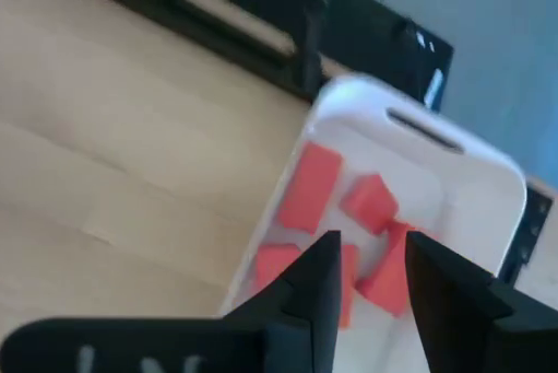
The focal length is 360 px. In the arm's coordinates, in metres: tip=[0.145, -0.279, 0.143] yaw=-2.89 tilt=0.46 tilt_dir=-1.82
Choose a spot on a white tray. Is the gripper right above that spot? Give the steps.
White tray: pixel (466, 164)
Where the gripper would land: (301, 229)
Gap right in the image ≈ 0.107 m
Gap up in the image ≈ 0.045 m
Image right, in the arm's axes = (cos(yaw), sin(yaw)) = (cos(-2.89), sin(-2.89)) = (-0.969, -0.249)
Image up, in the arm's axes = (-sin(yaw), cos(yaw)) = (0.249, -0.969)
Move = gap right × image right + gap up × image up = 0.107 × (-0.969, -0.249) + 0.045 × (0.249, -0.969) = (-0.092, -0.070) m
Target = tip + move = (0.145, -0.279) + (-0.092, -0.070) = (0.053, -0.349) m
Length of the move = √((-0.092)² + (-0.070)²) = 0.116 m
Lined up (within 0.02 m)? 0.116 ≥ 0.02, so no
